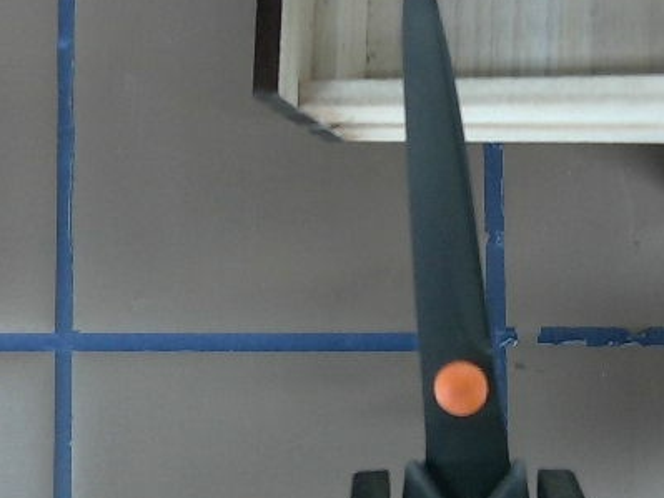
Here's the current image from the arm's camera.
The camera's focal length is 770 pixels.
[request] What's the straight distance from the point at <663, 325> over to the point at <248, 428> (metres)? Just the number.
[reply] 0.227
[request] Work out how far the point at <223, 262> is from the camera's viewpoint. Report lengths in metres. Just the number.
[reply] 0.429
[request] How long would a straight line from the point at <223, 262> to the point at <258, 89> be (metres)? Just the number.
[reply] 0.178
[request] Estimate how far from the lens the point at <248, 428> is. Report lengths in metres. Just the number.
[reply] 0.421
[request] Quick check: how far is the point at <588, 272> from the point at <275, 265> (metres)? Just the number.
[reply] 0.168
